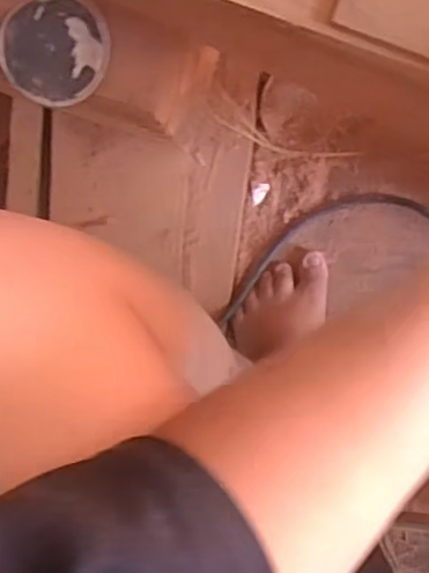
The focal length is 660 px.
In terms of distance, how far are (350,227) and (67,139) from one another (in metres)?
0.334

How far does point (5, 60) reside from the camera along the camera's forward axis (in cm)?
62.4

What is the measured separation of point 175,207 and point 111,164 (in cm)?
8.4

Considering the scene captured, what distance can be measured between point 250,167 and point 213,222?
0.077m

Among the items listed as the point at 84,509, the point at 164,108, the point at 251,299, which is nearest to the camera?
the point at 84,509

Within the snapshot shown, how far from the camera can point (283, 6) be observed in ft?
1.450

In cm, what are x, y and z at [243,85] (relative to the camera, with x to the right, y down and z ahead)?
(3.3, -21.8, 75.7)

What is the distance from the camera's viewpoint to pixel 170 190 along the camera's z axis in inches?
30.09

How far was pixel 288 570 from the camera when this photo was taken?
233 mm

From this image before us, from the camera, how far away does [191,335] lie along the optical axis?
0.447 meters

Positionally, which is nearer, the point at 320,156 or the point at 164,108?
the point at 164,108

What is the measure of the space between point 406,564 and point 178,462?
0.610 meters

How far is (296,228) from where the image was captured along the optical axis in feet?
2.554

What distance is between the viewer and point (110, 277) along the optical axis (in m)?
0.402

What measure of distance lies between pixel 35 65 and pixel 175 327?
0.318 metres

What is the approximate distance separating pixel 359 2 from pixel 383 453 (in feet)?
0.956

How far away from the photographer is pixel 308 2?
0.437m

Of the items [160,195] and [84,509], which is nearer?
[84,509]

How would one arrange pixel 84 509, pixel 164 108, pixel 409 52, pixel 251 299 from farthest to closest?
pixel 251 299 > pixel 164 108 > pixel 409 52 > pixel 84 509

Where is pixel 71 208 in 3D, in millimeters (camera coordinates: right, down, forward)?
(-159, -85, 776)

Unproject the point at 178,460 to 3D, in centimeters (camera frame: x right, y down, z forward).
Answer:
(-1.3, 6.3, 23.7)

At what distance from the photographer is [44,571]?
0.205 metres

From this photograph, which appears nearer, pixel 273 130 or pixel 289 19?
pixel 289 19
